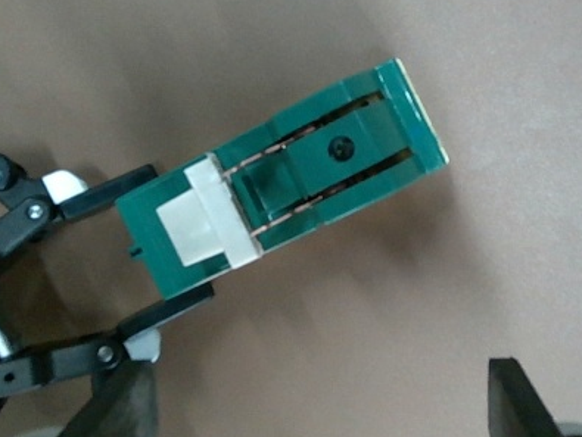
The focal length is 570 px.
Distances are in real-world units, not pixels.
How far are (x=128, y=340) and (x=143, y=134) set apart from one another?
8.4cm

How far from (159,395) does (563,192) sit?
0.19m

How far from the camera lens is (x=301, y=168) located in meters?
0.19

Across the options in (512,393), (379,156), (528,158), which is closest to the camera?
(512,393)

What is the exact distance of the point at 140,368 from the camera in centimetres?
15.3

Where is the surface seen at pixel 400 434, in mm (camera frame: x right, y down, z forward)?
(47, 92, 247)

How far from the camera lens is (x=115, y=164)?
0.25 meters

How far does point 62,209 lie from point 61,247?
0.151ft

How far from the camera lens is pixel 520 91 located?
0.21 meters

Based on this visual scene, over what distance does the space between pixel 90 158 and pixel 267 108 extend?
0.08 m

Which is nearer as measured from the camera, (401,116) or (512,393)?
(512,393)

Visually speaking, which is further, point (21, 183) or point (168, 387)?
point (168, 387)

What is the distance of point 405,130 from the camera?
0.20 m

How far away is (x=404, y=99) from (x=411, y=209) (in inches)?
1.99

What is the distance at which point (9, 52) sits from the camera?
0.829 feet

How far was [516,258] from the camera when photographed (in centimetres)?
22.4

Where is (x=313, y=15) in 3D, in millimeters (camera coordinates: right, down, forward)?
(9, -81, 223)

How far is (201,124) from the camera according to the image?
0.789 ft

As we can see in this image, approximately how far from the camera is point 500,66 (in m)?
0.21

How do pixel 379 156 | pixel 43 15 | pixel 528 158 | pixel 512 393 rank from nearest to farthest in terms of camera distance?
pixel 512 393 < pixel 379 156 < pixel 528 158 < pixel 43 15

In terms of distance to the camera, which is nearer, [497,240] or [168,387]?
[497,240]

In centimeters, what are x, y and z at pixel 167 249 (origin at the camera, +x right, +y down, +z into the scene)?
(-4.6, 1.1, 22.3)
